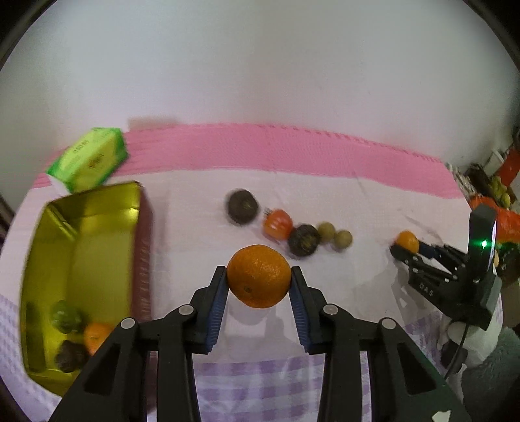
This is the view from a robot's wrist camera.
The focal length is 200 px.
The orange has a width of 4 cm.
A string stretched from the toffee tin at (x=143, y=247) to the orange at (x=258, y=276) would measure 14 cm.
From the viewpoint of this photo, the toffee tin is 17 cm away.
